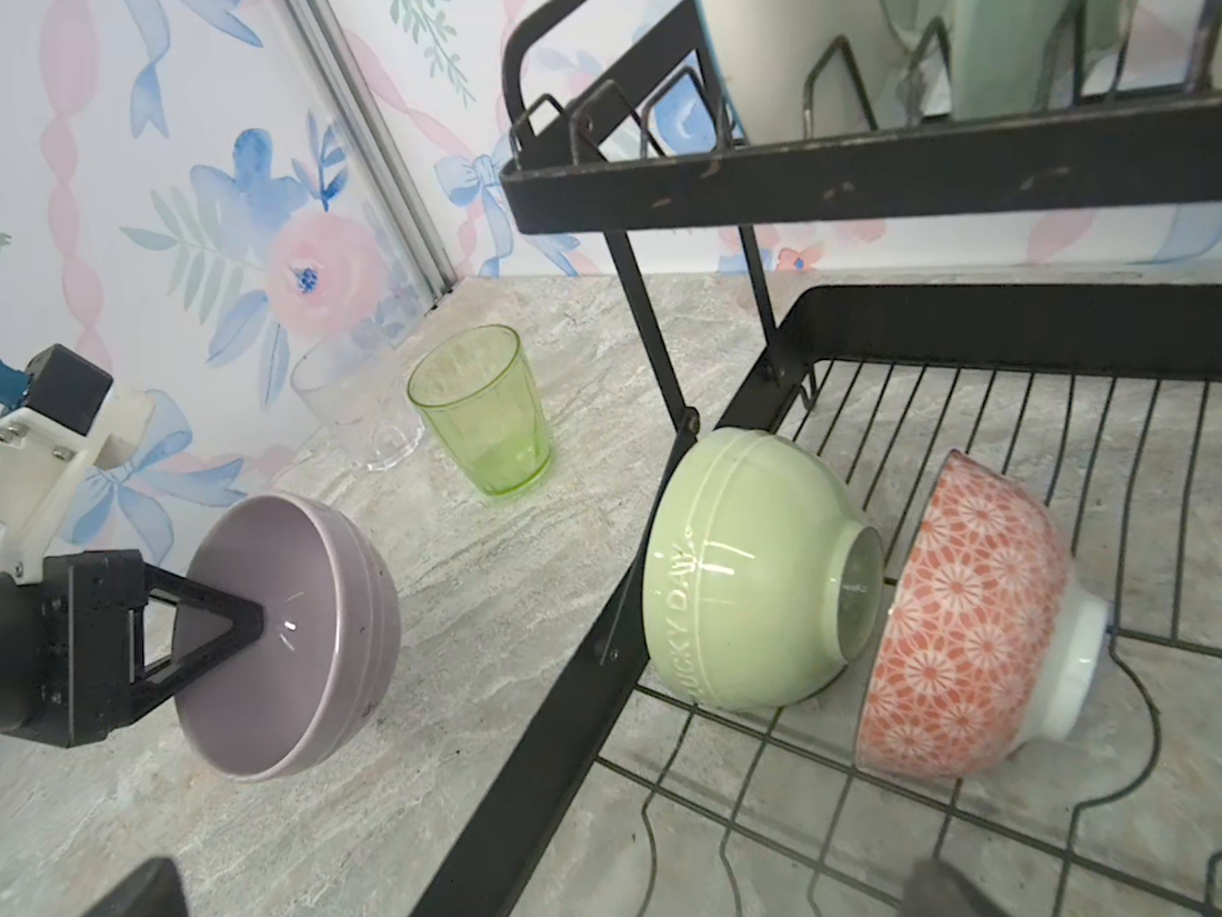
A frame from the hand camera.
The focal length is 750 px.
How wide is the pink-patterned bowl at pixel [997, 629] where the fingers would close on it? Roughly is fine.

69 mm

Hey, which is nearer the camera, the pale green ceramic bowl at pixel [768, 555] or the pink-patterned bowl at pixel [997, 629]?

The pink-patterned bowl

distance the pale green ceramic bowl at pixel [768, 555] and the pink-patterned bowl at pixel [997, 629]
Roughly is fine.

75 mm

